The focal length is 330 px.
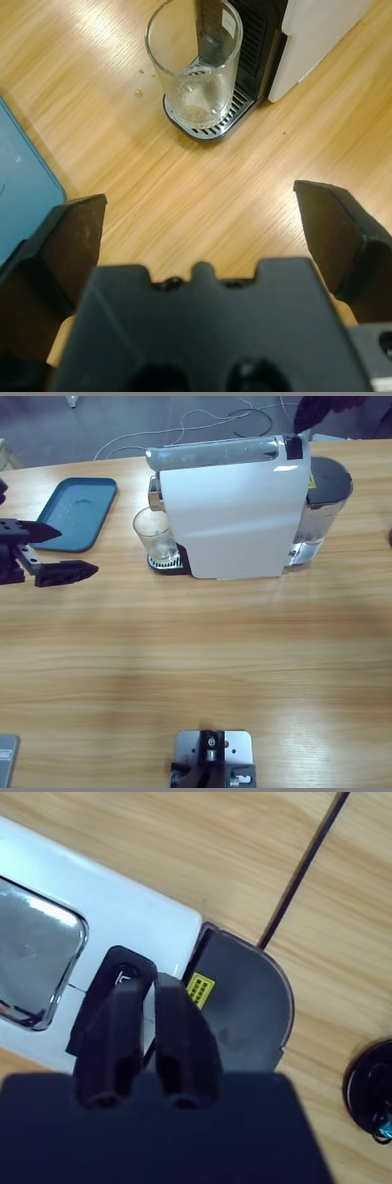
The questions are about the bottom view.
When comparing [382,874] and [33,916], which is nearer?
[33,916]

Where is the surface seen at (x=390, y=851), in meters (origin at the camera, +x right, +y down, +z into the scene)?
(0.189, -0.134, 0.360)

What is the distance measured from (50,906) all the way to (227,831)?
0.26m

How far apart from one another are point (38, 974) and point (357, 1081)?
0.35m

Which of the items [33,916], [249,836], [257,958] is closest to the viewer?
[33,916]

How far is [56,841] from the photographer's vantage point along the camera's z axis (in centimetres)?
31.8

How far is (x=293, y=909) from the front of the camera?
0.35 metres

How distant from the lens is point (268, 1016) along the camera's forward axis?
186mm

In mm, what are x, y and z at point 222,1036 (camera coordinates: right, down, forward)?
(14, 26, 184)

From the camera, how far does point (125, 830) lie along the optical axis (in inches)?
12.82

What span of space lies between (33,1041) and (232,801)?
0.31 meters

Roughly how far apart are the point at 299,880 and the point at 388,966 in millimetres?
129

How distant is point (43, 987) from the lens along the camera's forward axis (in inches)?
4.77

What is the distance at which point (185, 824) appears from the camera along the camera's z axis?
1.091 ft

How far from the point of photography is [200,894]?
0.34 metres

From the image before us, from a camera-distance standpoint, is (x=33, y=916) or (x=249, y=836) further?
(x=249, y=836)

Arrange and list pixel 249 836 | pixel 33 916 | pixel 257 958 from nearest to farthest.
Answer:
pixel 33 916, pixel 257 958, pixel 249 836

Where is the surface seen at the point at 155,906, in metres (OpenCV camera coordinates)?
(-0.017, -0.034, 0.137)

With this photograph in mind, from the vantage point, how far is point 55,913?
12.1cm

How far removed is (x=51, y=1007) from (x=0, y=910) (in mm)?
42

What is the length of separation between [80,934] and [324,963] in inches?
11.74

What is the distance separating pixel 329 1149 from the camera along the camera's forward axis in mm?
386

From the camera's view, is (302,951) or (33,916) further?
(302,951)
